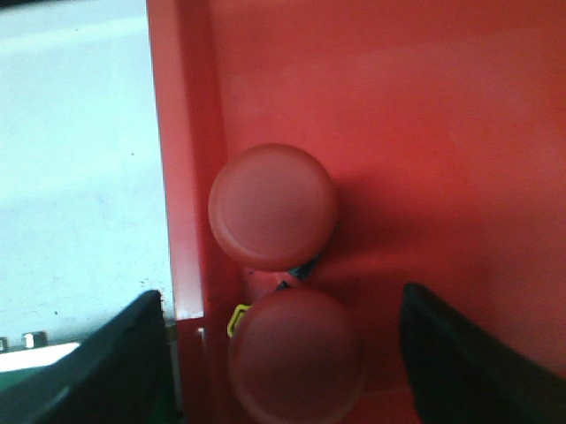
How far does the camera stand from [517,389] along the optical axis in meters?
0.068

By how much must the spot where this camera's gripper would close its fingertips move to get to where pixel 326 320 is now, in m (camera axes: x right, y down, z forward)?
(0.010, 0.000, 0.002)

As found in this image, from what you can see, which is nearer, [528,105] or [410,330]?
[410,330]

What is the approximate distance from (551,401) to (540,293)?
140 millimetres

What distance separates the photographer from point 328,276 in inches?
7.62

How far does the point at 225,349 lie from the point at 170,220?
54 mm

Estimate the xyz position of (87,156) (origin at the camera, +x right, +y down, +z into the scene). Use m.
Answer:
(-0.095, -0.022, 0.216)

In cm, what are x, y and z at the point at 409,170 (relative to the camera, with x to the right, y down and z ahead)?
(5.9, -1.5, 20.0)

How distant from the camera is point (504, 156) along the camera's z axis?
198 millimetres

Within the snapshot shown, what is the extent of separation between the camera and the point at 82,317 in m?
0.201

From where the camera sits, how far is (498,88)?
20.4 centimetres

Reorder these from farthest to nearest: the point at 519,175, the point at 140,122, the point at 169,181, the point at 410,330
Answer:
the point at 140,122 → the point at 519,175 → the point at 169,181 → the point at 410,330

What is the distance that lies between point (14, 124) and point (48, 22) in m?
0.057

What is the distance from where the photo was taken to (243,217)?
125mm

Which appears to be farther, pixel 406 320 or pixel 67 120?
pixel 67 120

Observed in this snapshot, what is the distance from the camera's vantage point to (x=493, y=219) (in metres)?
0.193

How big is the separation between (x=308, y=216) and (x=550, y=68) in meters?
0.157

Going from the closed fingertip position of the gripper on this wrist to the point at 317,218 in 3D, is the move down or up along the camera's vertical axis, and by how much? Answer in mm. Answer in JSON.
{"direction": "up", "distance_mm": 27}

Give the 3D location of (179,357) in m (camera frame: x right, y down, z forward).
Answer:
(-0.036, 0.056, 0.159)

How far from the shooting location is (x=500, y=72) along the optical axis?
0.205 metres

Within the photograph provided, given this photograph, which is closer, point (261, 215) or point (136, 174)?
point (261, 215)

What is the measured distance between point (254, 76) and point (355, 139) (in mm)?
59

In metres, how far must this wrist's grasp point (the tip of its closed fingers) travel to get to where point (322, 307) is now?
0.010

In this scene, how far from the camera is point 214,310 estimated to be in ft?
0.542

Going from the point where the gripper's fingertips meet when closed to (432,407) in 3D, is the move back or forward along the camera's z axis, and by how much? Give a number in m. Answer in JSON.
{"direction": "back", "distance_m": 0.020}

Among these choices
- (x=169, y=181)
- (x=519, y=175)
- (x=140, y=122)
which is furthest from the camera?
(x=140, y=122)

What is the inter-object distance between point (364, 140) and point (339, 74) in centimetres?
3.5
